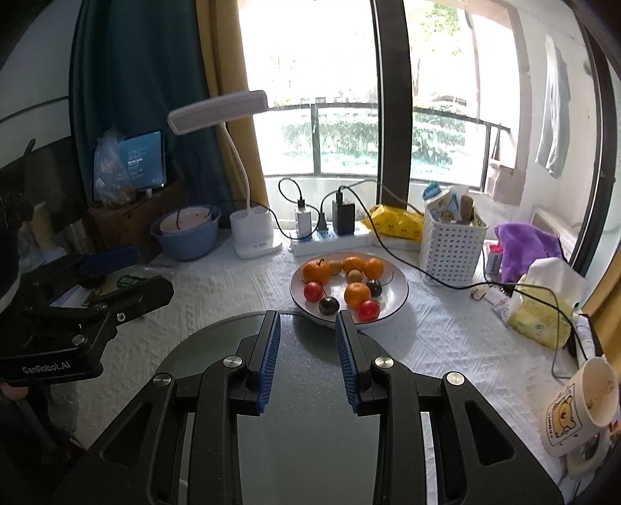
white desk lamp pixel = (248, 229)
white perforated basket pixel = (453, 248)
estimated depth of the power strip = 481 mm
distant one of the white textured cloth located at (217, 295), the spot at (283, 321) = The white textured cloth located at (217, 295)
